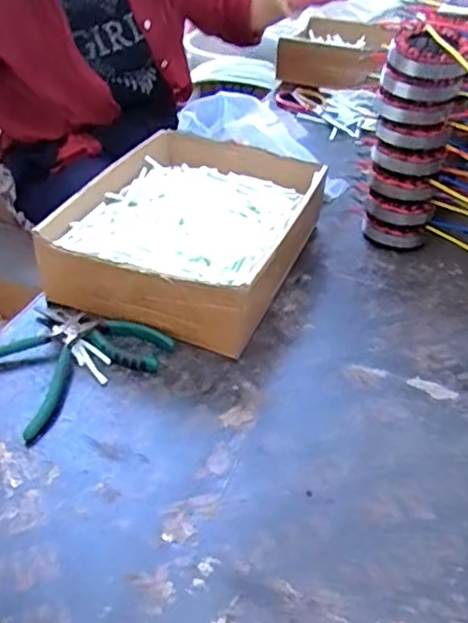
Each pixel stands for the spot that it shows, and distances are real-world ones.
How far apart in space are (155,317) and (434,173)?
1.271ft

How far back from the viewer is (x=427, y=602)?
44.3cm

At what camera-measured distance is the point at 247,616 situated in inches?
16.95

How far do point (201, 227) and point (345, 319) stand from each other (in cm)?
19.5

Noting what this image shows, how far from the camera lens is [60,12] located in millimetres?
995

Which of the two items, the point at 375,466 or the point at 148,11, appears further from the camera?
the point at 148,11

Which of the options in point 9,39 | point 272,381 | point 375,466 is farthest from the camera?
point 9,39

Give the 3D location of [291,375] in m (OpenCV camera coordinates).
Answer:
(0.056, 0.063, 0.621)

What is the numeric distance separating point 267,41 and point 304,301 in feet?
3.46

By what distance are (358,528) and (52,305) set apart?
398 mm

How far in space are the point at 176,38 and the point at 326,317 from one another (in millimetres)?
703

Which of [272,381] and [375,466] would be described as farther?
[272,381]

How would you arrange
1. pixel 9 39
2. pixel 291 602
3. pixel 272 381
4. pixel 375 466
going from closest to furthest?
pixel 291 602 → pixel 375 466 → pixel 272 381 → pixel 9 39

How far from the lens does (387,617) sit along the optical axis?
0.43 meters

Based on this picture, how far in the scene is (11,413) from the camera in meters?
0.56

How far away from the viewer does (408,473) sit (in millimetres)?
529

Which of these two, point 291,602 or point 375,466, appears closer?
point 291,602

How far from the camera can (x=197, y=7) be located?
43.90 inches

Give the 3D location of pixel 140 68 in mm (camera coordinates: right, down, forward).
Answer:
(-166, -431, 1091)

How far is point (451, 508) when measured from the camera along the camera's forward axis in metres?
0.51

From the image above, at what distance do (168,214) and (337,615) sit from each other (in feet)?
1.48

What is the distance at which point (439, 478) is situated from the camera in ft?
1.73

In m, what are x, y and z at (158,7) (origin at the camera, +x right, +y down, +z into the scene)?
(-0.131, -0.531, 1.071)
